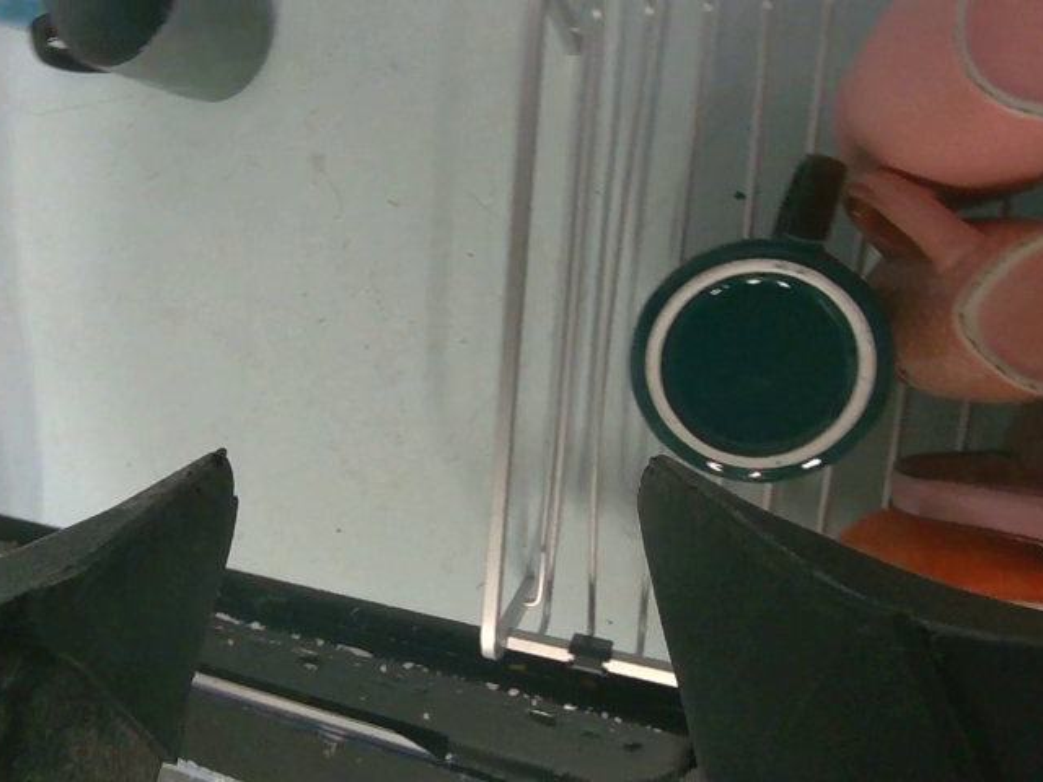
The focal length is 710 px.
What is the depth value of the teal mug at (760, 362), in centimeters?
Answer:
About 23.0 cm.
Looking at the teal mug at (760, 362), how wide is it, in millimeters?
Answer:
About 79 mm.
